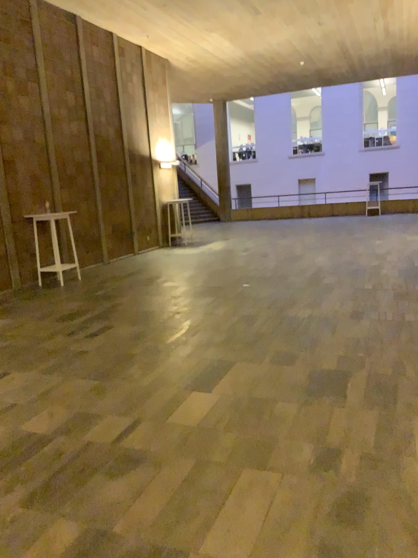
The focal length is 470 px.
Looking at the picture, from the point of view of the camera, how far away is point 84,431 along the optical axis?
2.84m

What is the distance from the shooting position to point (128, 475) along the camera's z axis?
2.37 m

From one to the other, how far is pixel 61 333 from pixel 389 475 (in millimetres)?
3615

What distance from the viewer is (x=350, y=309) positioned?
16.0 ft

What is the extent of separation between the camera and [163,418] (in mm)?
2930

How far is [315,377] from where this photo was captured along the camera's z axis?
3381 mm

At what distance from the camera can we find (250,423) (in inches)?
110

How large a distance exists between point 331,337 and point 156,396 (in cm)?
174

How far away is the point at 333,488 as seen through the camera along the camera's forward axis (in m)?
2.16

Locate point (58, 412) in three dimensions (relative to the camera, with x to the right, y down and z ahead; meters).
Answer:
(-1.00, 0.93, 3.13)

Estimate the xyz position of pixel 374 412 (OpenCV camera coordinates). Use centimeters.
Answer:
(101, 84, 283)

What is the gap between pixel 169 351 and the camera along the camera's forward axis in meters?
4.13

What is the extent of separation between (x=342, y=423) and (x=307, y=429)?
220mm

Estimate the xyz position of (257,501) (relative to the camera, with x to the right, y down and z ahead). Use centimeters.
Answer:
(22, 103, 211)

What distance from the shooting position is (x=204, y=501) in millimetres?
2133

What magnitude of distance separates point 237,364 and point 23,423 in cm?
161

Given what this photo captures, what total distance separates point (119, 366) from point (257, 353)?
1150 mm
